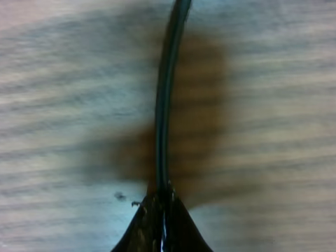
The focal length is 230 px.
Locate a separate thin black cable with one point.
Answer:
(164, 105)

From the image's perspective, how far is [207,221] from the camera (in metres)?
0.099

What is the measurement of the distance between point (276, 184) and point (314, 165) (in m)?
0.017

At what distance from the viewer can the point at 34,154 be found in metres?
0.091

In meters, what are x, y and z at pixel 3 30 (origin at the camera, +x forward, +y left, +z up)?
(0.077, 0.056, 0.033)

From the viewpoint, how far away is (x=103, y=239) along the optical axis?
10.3cm

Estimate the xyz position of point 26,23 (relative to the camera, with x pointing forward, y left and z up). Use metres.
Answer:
(0.076, 0.048, 0.035)

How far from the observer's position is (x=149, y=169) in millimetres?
92

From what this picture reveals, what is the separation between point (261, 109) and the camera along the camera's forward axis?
0.084 metres

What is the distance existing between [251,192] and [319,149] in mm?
31

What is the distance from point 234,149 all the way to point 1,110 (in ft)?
0.298

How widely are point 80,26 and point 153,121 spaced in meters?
0.041

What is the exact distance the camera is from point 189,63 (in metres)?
0.080

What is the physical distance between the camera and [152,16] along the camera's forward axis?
0.247 ft

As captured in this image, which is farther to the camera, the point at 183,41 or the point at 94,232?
the point at 94,232

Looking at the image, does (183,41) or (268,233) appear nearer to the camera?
(183,41)

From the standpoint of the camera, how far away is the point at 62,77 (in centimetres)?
8.2
